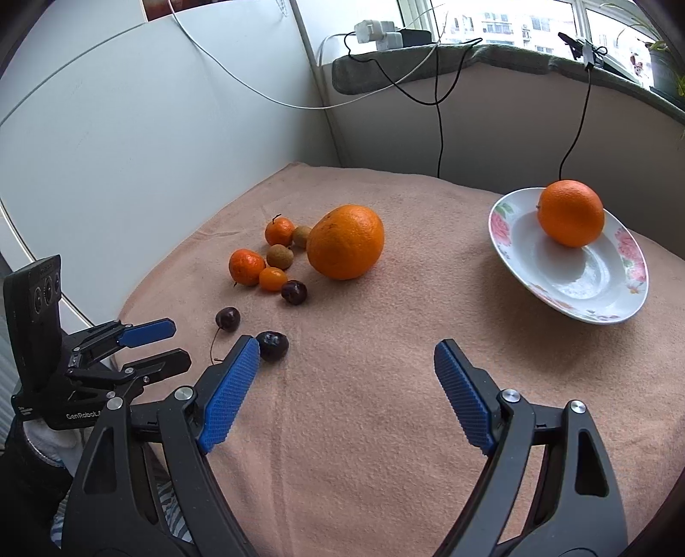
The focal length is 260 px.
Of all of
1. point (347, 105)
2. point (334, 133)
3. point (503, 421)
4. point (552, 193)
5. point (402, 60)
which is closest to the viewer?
point (503, 421)

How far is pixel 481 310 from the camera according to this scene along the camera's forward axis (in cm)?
18.6

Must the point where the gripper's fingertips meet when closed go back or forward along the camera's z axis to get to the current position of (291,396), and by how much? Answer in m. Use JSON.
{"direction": "forward", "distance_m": 0.043}

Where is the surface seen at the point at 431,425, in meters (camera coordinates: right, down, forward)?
(0.053, 0.094, 0.135)

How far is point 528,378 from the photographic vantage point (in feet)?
0.444

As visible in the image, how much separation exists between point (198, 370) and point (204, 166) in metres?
0.318

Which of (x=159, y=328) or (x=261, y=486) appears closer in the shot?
(x=261, y=486)

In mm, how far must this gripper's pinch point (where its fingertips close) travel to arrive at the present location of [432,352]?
80

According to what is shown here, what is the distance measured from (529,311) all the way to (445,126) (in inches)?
14.06

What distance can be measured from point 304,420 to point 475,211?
26.9cm

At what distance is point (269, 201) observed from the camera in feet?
1.334

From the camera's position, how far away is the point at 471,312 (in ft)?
0.613

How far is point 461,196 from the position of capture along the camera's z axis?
29.4cm

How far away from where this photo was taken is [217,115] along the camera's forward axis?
34.1cm

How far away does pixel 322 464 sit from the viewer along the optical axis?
13.2cm

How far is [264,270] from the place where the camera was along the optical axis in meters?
0.256

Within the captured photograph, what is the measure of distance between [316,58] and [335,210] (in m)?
0.453

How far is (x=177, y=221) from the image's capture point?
1.156 ft

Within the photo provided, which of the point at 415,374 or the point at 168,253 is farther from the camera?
the point at 168,253

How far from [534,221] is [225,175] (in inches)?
17.79

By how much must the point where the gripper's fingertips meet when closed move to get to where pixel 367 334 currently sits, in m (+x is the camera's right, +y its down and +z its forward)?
(0.016, 0.012, 0.068)

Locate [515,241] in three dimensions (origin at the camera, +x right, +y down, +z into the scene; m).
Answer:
(0.157, -0.026, 0.205)

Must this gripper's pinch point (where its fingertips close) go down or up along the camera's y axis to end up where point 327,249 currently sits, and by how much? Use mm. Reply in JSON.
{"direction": "up", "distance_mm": 54}

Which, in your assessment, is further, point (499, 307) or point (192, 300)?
point (192, 300)

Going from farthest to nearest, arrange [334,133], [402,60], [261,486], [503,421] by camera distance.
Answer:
[334,133] > [402,60] > [261,486] > [503,421]

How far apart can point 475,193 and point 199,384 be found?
1.105 feet

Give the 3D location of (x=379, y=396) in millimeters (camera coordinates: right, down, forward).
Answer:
(23, 82, 158)
